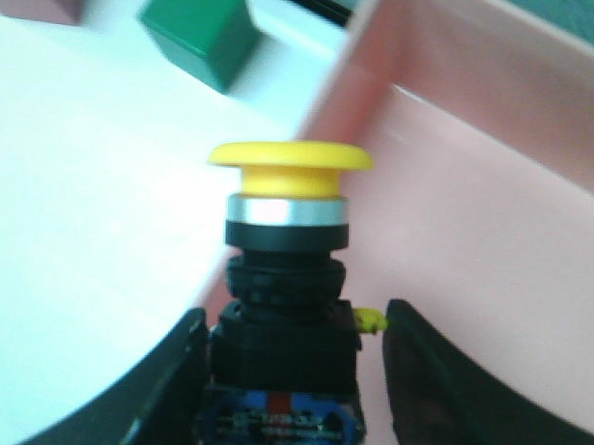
Estimate depth: pixel x=558, y=51. No need to be exact.
Answer:
214 millimetres
What is the range offset of pixel x=89, y=165 behind pixel x=208, y=289? No need to be exact.
Answer:
119 millimetres
In three-dimensional space, how far apart are pixel x=433, y=208 and pixel x=558, y=51? No need to be exact.
Answer:
115 millimetres
Report the depth value at pixel x=142, y=61. No need to be exact.
Answer:
330 millimetres
